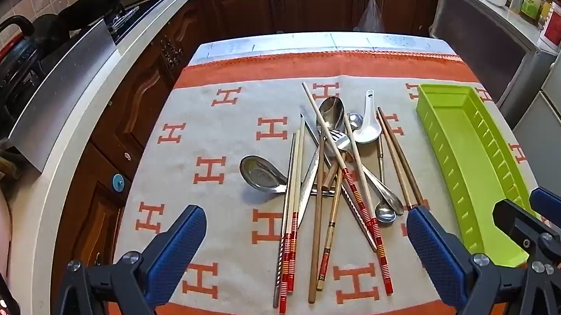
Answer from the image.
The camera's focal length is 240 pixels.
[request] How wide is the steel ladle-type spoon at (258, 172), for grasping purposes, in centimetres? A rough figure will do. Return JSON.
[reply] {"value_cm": 4}
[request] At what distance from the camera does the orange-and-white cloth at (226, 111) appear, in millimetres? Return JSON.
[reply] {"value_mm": 379}
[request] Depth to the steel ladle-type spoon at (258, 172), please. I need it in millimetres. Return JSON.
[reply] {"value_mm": 275}
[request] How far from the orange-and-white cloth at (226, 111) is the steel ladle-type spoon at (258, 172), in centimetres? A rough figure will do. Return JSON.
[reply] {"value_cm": 16}
